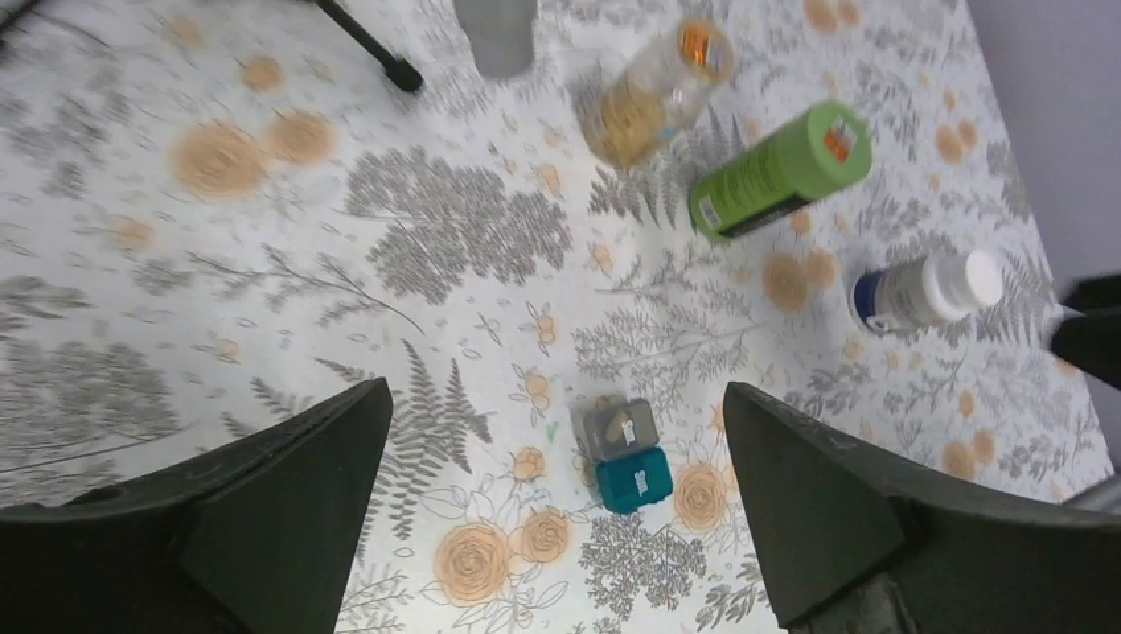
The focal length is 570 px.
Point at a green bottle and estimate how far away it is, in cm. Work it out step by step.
Location: (780, 169)
Opposite edges: (691, 220), (867, 127)
Size in pixels = sqrt((867 - 691)^2 + (220 - 127)^2) = 199 px
Physical size: about 11.7 cm
Distance from the camera = focal length * physical size / size in pixels = 570 * 11.7 / 199 = 33.5 cm
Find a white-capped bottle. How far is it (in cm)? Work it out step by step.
Location: (927, 292)
Opposite edges: (920, 258), (932, 326)
Size in pixels = sqrt((932 - 920)^2 + (326 - 258)^2) = 69 px
Physical size: about 4.9 cm
Distance from the camera = focal length * physical size / size in pixels = 570 * 4.9 / 69 = 40.5 cm
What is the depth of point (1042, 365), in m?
0.538
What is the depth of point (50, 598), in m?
0.056
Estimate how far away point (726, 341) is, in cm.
38.6
